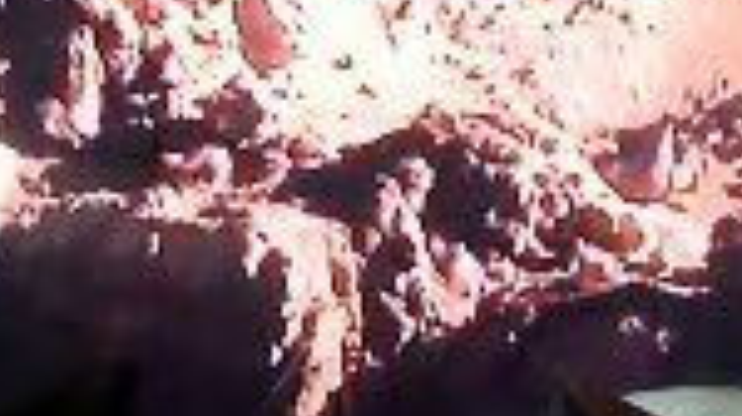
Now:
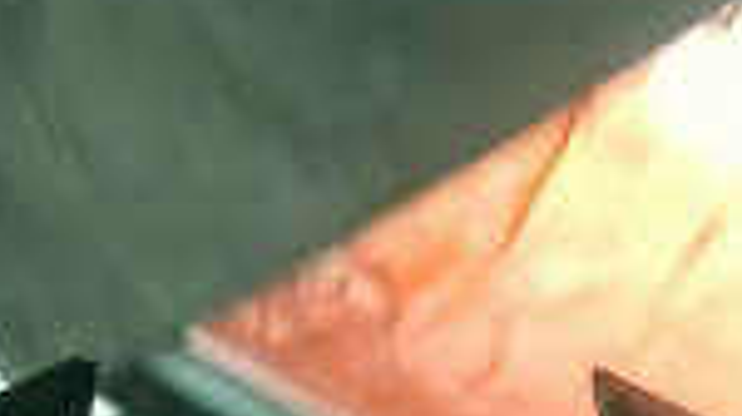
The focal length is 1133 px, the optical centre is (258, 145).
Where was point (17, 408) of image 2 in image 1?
on the gripper
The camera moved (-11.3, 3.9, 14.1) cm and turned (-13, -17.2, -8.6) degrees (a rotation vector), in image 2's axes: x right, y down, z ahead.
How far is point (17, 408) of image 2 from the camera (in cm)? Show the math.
Same point in image 1: it moves with the camera, so can't triangulate
Depth ≈ 14.1 cm
